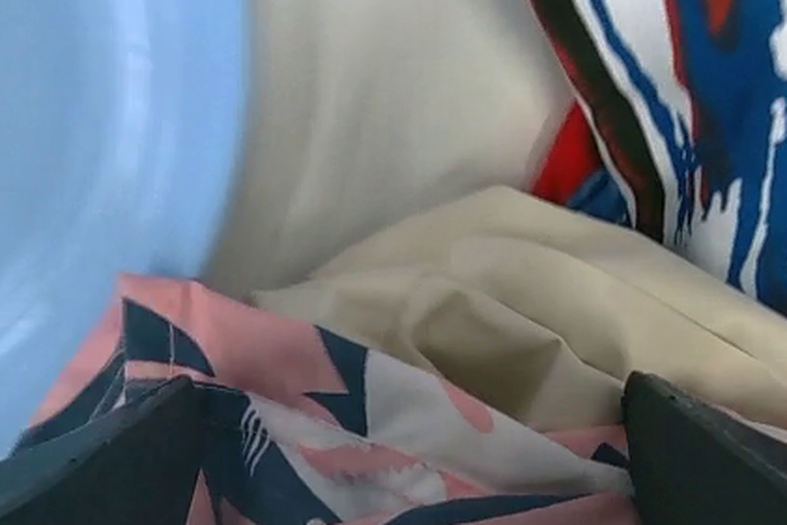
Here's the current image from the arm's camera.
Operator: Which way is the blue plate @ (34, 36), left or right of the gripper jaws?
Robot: Left
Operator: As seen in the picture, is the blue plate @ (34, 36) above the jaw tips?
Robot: Yes
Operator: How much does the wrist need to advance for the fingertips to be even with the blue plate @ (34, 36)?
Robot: 2.0 in
